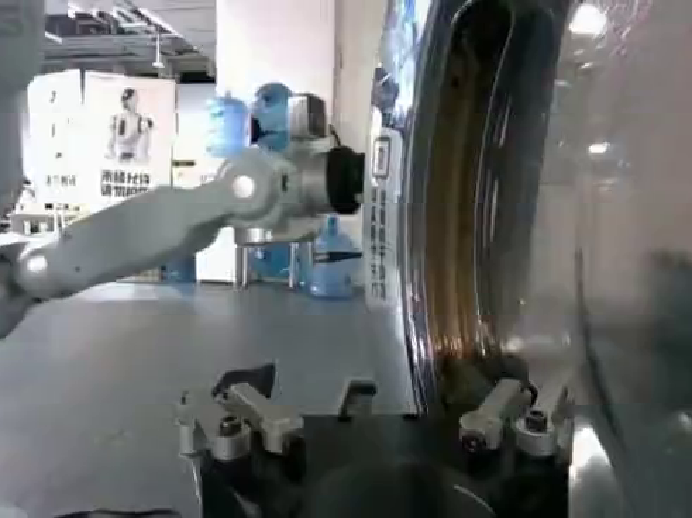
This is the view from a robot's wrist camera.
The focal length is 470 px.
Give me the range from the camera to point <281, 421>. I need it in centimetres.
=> around 14.3 cm
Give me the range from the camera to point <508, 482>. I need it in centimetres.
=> around 12.5 cm
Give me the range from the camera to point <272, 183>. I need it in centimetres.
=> around 47.6 cm
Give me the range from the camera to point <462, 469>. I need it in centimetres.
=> around 12.9 cm
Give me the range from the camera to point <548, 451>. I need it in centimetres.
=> around 13.2 cm
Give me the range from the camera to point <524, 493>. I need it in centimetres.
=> around 12.4 cm
